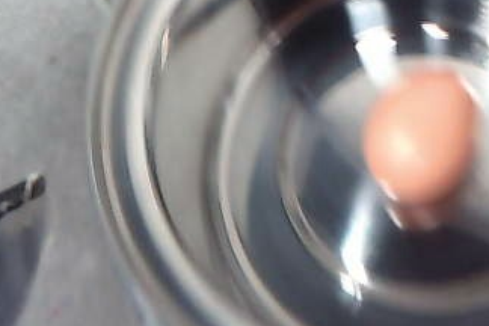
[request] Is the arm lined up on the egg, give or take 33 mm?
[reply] No
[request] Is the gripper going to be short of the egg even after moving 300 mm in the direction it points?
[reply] No
